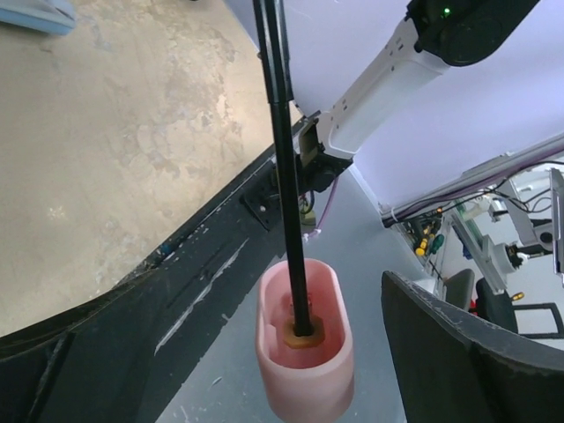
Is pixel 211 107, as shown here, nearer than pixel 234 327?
No

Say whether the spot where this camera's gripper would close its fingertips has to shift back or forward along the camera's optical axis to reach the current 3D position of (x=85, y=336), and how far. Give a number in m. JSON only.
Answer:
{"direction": "back", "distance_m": 0.061}

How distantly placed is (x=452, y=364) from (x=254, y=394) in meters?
0.434

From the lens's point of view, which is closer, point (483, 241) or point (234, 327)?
point (234, 327)

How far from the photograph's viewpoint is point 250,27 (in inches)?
31.68

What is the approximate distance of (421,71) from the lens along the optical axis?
16.08 inches

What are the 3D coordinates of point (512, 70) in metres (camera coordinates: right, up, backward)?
(0.414, 0.253, -0.667)

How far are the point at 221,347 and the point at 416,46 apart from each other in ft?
1.322

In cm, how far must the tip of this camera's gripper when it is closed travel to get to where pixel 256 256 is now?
41.2

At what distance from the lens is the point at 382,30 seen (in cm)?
72.9

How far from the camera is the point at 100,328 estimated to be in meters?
0.094

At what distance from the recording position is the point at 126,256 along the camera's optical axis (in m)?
0.423

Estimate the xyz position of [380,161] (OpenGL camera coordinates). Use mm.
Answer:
(227, 115, -871)

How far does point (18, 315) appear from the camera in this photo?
13.08 inches

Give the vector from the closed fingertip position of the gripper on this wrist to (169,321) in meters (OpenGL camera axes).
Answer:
(-0.121, -0.097, -0.276)

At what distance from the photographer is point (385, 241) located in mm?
873

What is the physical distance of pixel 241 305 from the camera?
1.651 feet

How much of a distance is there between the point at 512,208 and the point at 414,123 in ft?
0.902

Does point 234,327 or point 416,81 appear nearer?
point 416,81

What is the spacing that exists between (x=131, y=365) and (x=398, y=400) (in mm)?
686

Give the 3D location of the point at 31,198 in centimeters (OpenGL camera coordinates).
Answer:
(-24.5, 1.2, -37.5)

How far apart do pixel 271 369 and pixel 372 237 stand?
0.748 meters

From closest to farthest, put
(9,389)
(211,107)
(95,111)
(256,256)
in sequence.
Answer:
1. (9,389)
2. (95,111)
3. (256,256)
4. (211,107)

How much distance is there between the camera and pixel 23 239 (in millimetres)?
357

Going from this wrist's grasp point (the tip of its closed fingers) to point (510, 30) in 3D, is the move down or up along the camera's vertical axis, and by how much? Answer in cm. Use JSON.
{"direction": "up", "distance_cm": 19.6}

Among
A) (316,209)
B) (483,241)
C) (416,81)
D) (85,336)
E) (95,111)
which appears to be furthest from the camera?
(483,241)

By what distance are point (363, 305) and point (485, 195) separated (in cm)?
39.0
